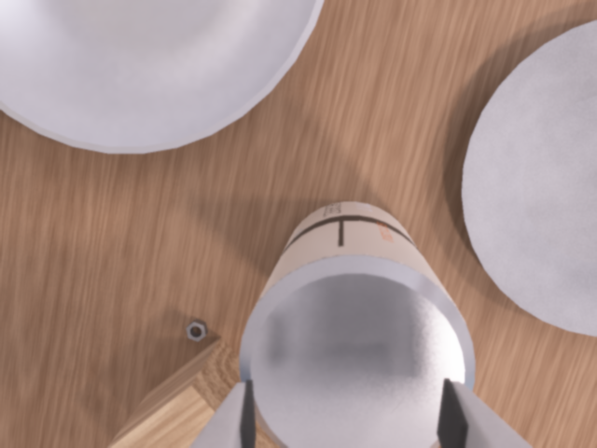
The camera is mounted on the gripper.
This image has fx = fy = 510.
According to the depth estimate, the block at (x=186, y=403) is twenty-two centimetres from the camera.
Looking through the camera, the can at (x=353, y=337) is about fourteen centimetres away.
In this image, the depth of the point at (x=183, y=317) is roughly twenty-seven centimetres.
